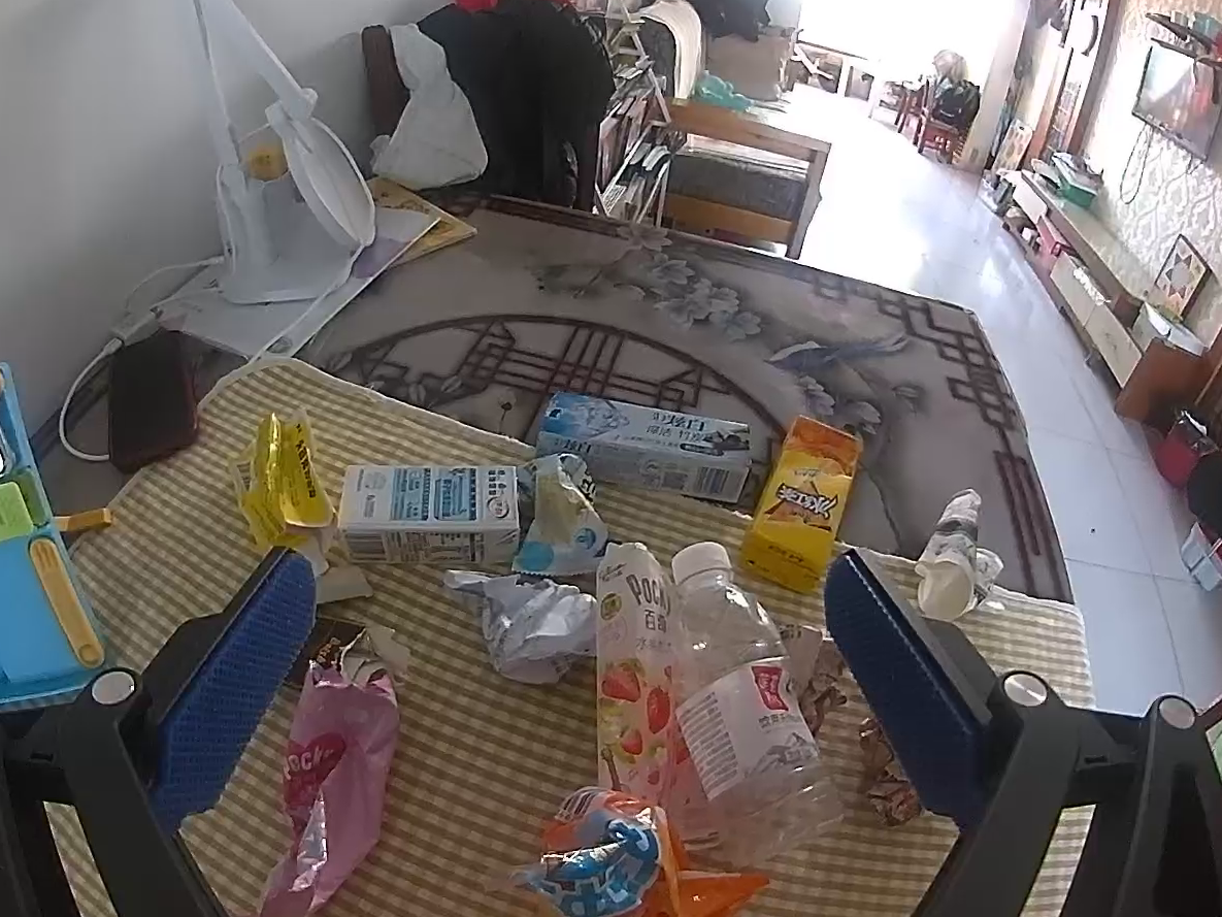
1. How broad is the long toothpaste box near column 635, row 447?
That'd be about 6 centimetres.
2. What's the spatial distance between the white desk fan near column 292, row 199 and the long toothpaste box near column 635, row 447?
roughly 42 centimetres
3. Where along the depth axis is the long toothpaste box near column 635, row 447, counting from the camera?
Somewhere near 43 centimetres.
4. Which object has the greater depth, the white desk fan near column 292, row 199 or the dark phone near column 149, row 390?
The white desk fan lies farther out.
